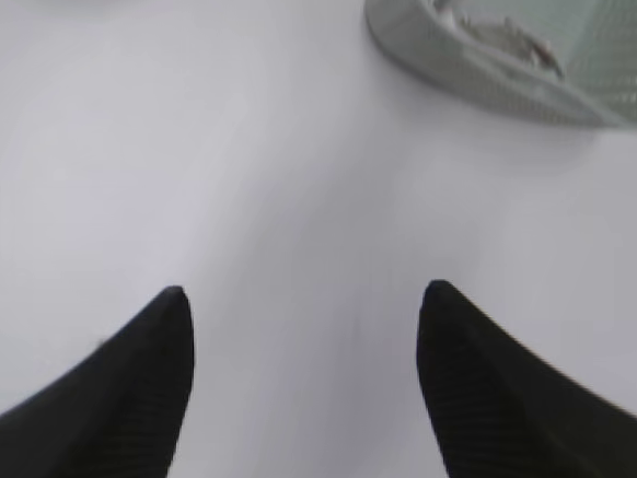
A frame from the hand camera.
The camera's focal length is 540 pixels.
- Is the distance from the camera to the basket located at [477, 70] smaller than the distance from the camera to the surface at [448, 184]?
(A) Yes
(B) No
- (A)
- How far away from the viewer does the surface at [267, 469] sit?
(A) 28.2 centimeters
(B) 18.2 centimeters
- (A)
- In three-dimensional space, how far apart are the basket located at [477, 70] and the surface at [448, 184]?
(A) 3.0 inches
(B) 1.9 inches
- (A)
